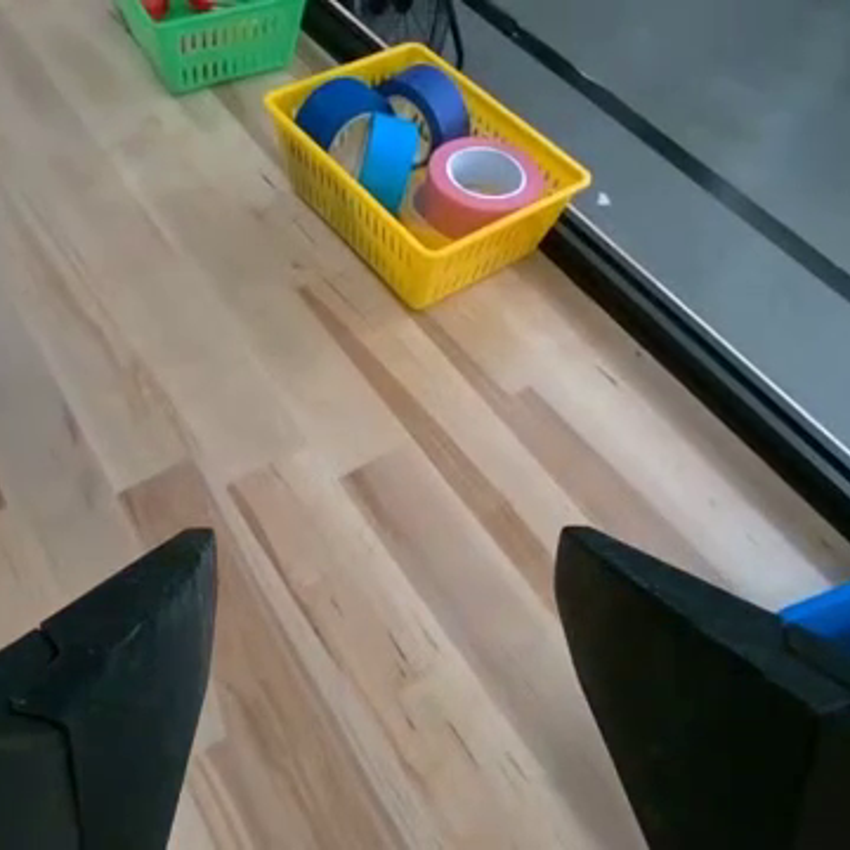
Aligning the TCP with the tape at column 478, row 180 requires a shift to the right.
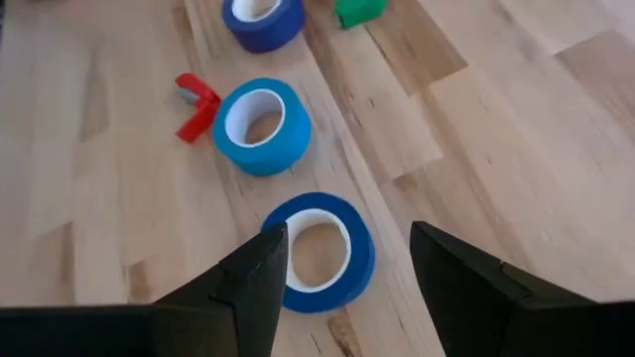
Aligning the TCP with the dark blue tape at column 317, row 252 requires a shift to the left.
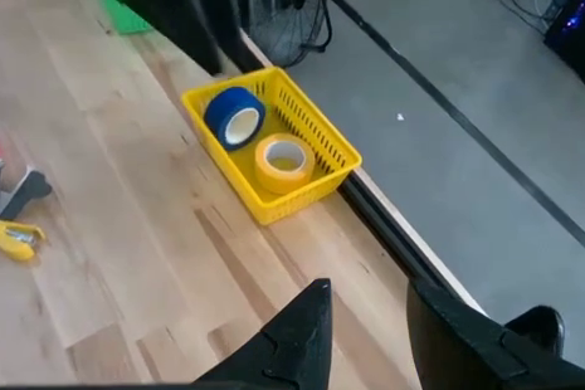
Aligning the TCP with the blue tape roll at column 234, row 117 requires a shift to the left.
